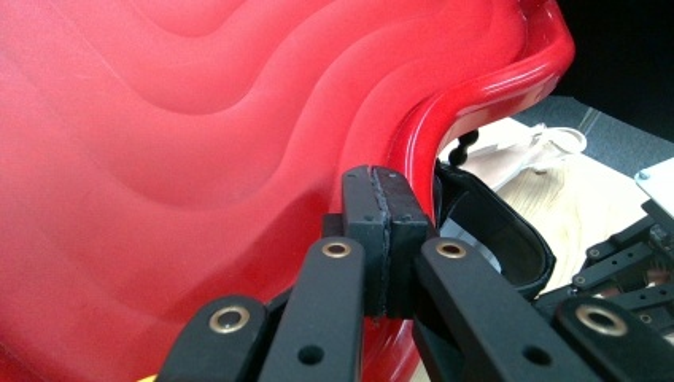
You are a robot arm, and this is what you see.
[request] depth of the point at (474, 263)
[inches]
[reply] 2.7 inches
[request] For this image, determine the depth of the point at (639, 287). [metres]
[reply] 0.224 metres
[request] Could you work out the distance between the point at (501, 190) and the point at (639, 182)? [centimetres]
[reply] 31.9 centimetres
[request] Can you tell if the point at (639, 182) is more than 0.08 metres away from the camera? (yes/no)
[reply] yes
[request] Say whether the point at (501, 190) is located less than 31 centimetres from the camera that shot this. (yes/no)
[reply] no
